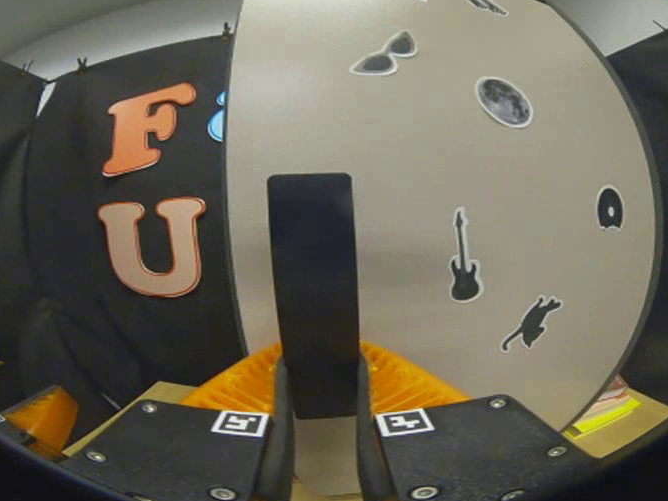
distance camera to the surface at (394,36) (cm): 15.5
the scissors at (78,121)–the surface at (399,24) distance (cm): not found
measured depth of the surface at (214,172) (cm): 61.5
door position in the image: (477,182)
